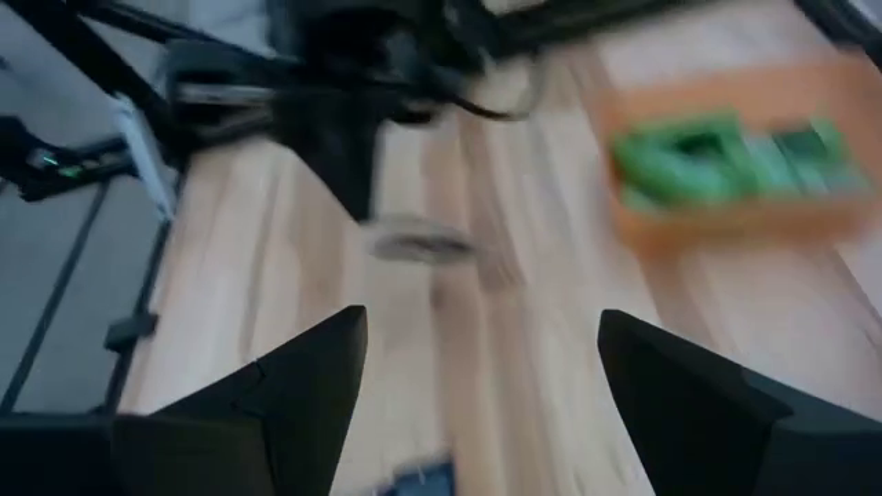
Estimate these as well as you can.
so is the orange bin seen at <776, 95> left of the tool tip or what
True or false?
Answer: False.
Gripper-frame vertical error to the orange bin seen at <776, 95> (millimeters)?
Answer: Up: 47 mm.
How far away does the orange bin seen at <776, 95> sit from the point where this was shot (millimeters)?
Answer: 358 mm.
